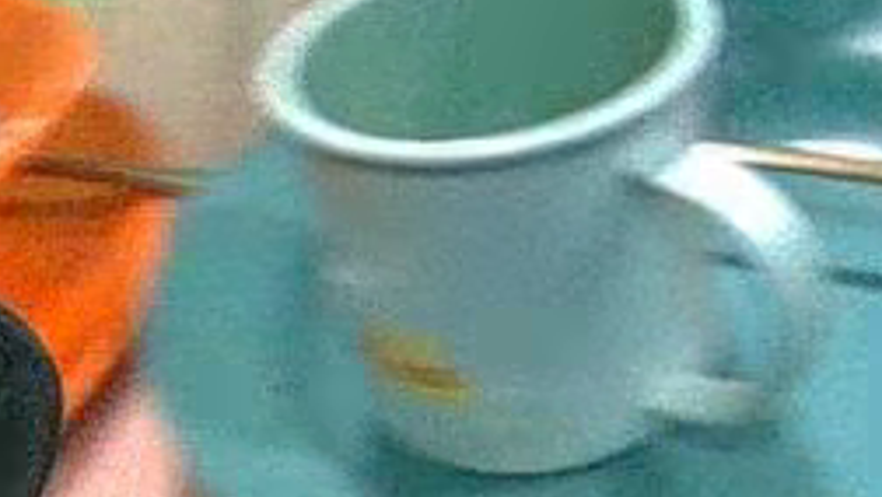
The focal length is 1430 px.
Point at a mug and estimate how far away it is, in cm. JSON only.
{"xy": [530, 208], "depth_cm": 23.6}
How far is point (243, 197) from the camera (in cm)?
33.5
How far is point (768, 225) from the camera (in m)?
0.225
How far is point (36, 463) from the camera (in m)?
0.099
